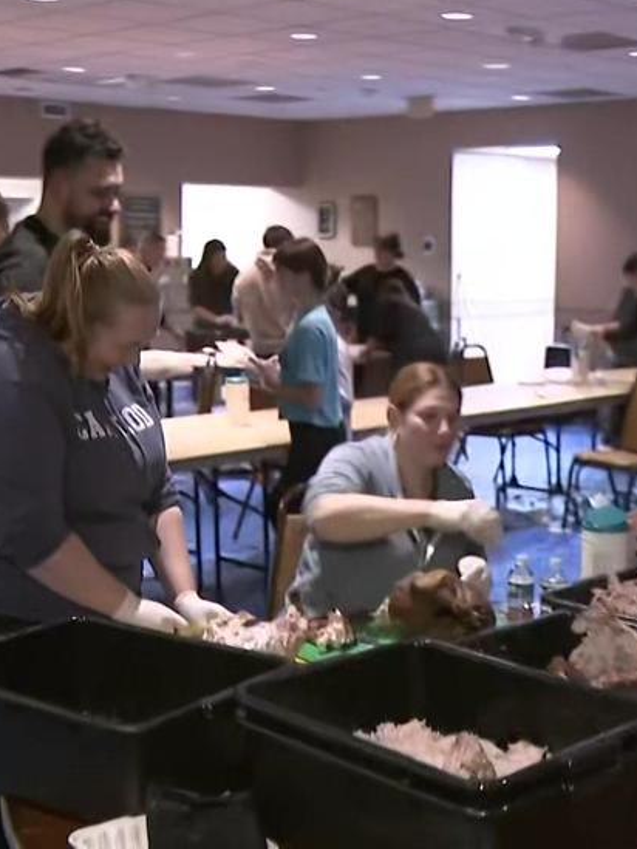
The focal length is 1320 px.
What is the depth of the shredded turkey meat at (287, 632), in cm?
203.3
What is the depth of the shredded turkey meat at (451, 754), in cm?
147.0
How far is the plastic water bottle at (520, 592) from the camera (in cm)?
227.7
